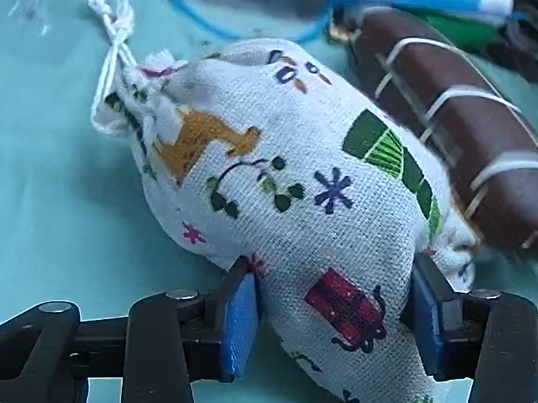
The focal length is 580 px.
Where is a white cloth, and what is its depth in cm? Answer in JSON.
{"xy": [261, 157], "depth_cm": 14.3}
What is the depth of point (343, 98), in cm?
15.4
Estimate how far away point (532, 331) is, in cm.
8.9
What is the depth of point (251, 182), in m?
0.141
